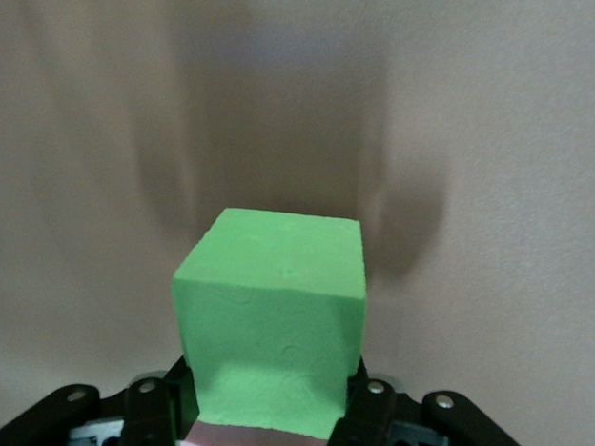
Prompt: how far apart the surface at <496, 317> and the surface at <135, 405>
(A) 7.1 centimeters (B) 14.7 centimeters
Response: B

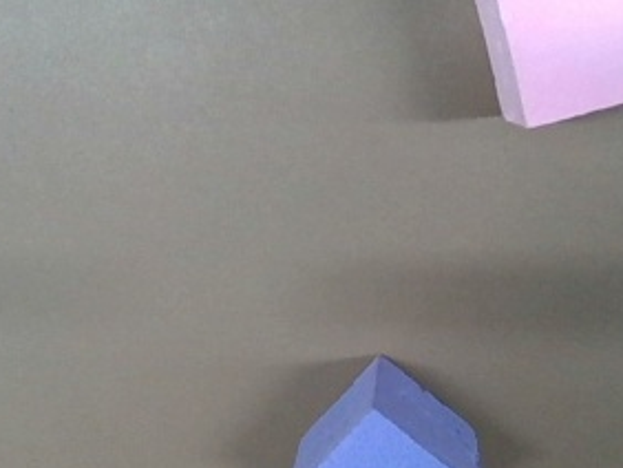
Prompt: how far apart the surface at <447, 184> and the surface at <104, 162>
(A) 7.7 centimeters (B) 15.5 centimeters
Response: B

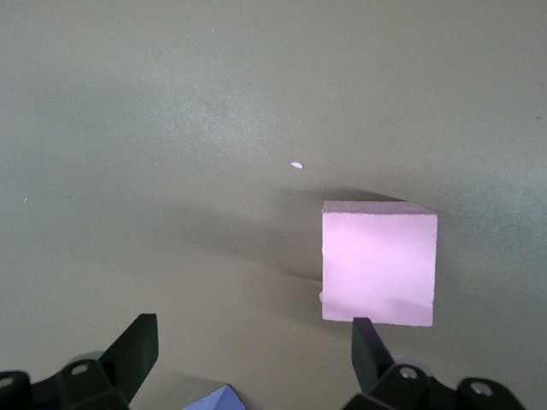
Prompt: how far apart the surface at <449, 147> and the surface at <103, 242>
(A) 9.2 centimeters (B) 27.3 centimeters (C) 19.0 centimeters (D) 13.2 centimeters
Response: B

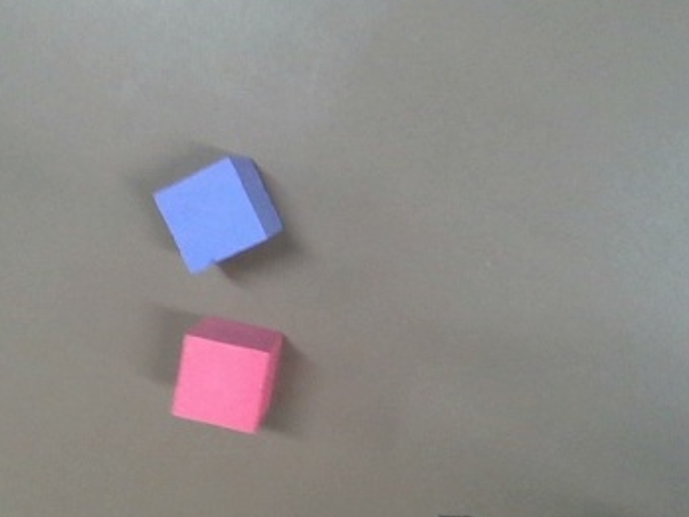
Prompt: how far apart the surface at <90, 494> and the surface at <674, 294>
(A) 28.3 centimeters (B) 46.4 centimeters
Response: B

